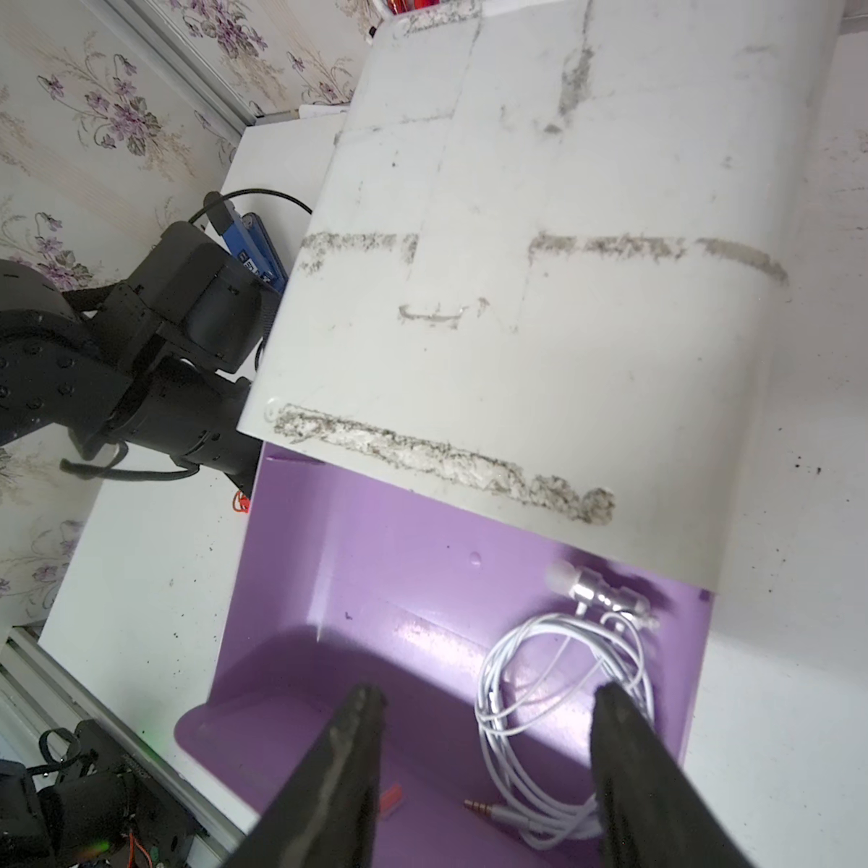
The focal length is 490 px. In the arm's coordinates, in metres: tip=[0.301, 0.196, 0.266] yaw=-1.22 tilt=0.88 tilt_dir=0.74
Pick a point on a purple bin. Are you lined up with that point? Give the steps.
Purple bin: at (382, 583)
Spot straight below the gripper: (592, 662)
Gap right in the image ≈ -0.105 m
Gap up in the image ≈ 0.029 m
Image right, in the arm's axes = (cos(yaw), sin(yaw)) = (cos(-1.22), sin(-1.22)) = (0.344, -0.939)
Image up, in the arm's axes = (-sin(yaw), cos(yaw)) = (0.939, 0.344)
Move = gap right · image right + gap up · image up = -0.105 · (0.344, -0.939) + 0.029 · (0.939, 0.344) = (-0.009, 0.109) m
Goal = tip + move = (0.301, 0.196) + (-0.009, 0.109) = (0.292, 0.305) m
Distance to move = √((-0.009)² + 0.109²) = 0.109 m
Lined up (within 0.02 m)? 0.109 ≥ 0.02, so no
